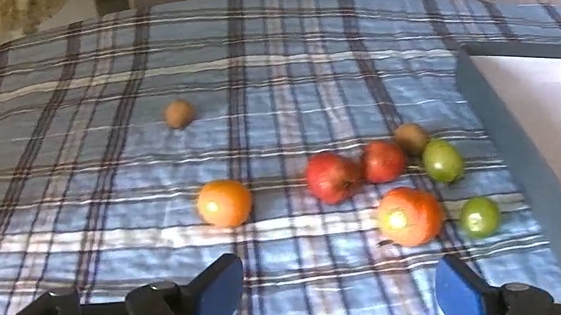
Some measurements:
Measured from the camera, the oval orange fruit @ column 223, row 201 is 276 millimetres away.
For the oval orange fruit @ column 223, row 201, the width is 35 millimetres.
